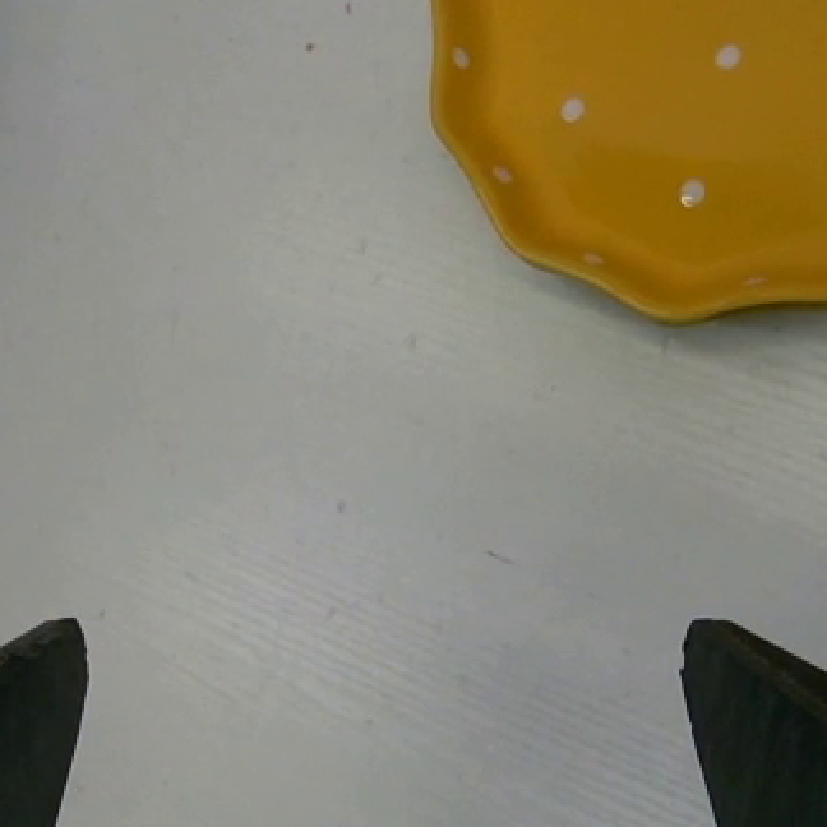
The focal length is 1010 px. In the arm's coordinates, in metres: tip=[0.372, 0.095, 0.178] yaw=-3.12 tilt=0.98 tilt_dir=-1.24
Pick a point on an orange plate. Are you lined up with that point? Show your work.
Orange plate: pixel (728, 88)
Going straight down, the gripper lands at: (629, 597)
Error right in the image: about 0.038 m
Error up in the image: about 0.147 m
Image right, in the arm's axes = (cos(yaw), sin(yaw)) = (cos(-3.12), sin(-3.12)) = (-1.000, -0.022)
Image up, in the arm's axes = (-sin(yaw), cos(yaw)) = (0.022, -1.000)
Move = error right * image right + error up * image up = 0.038 * (-1.000, -0.022) + 0.147 * (0.022, -1.000) = (-0.035, -0.148) m
Target = tip + move = (0.372, 0.095) + (-0.035, -0.148) = (0.337, -0.053) m
Distance to move = sqrt((-0.035)^2 + (-0.148)^2) = 0.152 m
Lined up (within 0.02 m)? 0.152 >= 0.02, so no
